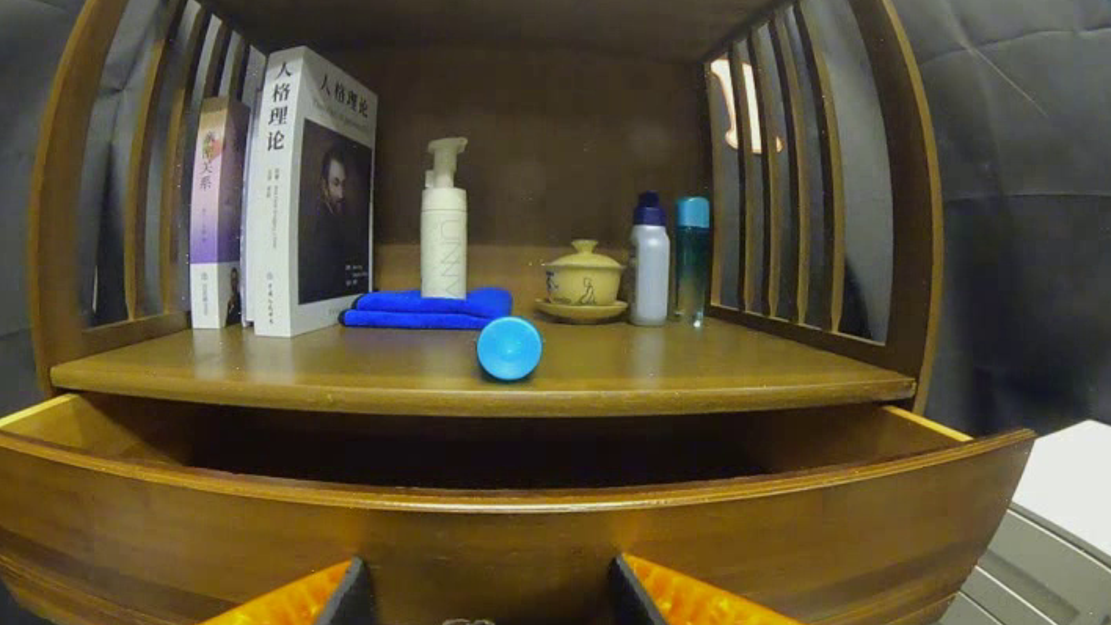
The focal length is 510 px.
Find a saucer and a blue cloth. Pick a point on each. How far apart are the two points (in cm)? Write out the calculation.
Saucer: at (586, 314), depth ≈ 45.4 cm
Blue cloth: at (389, 310), depth ≈ 42.6 cm
Offset in the image plane ≈ 17.0 cm
Depth offset = 45.4 - 42.6 = 2.8 cm
Distance = sqrt(offset in the image plane^2 + depth offset^2) = sqrt(17.0^2 + 2.8^2) = 17.2 cm
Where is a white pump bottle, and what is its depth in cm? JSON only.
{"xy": [446, 208], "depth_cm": 45.3}
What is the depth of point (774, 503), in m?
0.14
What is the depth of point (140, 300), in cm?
33.3
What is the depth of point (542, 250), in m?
0.57
